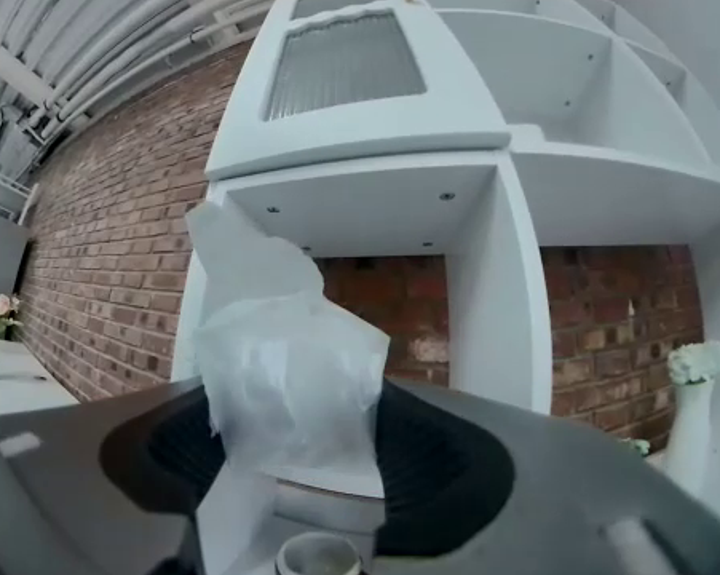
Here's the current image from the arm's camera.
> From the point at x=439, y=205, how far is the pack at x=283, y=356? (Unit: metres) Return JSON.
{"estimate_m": 0.226}
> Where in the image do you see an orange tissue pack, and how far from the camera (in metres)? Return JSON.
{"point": null, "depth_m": null}
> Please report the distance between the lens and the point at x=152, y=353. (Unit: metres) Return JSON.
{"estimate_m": 0.488}
